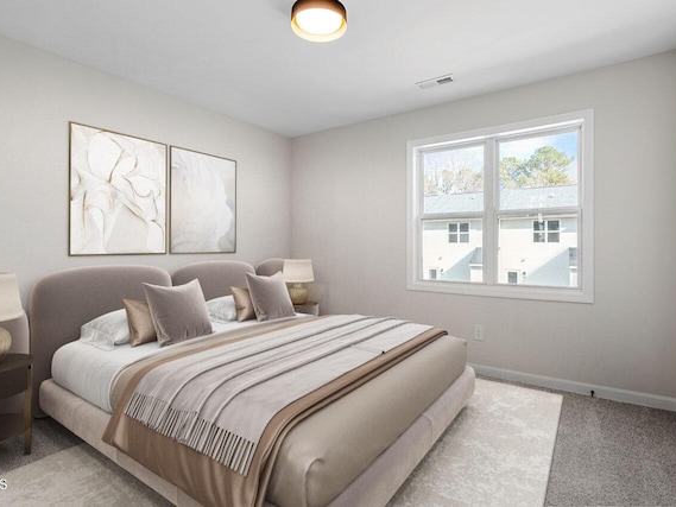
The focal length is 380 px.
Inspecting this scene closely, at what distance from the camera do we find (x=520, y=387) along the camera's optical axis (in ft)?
10.7

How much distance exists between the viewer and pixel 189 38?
2.65 m

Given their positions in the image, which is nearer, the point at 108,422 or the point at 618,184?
the point at 108,422

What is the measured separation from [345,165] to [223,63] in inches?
73.8

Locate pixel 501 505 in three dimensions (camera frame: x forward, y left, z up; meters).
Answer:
(1.78, -0.78, -1.20)

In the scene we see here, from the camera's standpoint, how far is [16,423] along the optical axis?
2350 millimetres

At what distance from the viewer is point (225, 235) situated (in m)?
4.13

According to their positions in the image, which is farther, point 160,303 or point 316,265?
point 316,265

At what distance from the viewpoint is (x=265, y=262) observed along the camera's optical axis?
448 centimetres

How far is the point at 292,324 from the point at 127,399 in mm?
1391

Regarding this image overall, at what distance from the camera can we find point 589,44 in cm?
268

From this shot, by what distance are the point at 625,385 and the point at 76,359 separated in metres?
4.04

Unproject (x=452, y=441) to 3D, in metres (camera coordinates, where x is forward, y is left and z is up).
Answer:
(2.36, -0.72, -1.18)

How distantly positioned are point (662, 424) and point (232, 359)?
116 inches

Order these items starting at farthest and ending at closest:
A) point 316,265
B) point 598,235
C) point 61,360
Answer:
1. point 316,265
2. point 598,235
3. point 61,360

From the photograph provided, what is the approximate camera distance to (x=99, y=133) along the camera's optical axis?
3.09 meters

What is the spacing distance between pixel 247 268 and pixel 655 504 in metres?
3.65

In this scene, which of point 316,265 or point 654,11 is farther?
point 316,265

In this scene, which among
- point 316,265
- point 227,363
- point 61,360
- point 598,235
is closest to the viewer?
point 227,363

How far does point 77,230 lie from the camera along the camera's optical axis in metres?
2.98

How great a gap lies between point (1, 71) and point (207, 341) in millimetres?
2289

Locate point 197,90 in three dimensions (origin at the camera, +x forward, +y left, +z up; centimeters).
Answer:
(352, 129, 151)

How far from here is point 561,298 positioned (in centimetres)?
322
